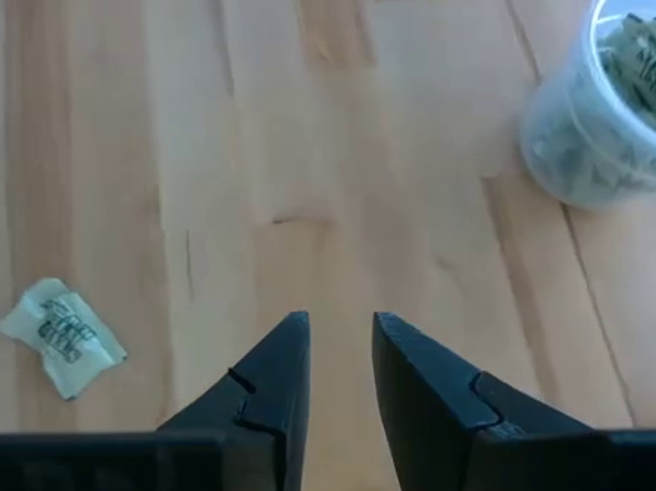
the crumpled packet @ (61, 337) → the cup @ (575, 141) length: 257 mm
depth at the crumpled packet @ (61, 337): 218 mm
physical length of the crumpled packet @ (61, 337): 51 mm
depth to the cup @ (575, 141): 226 mm
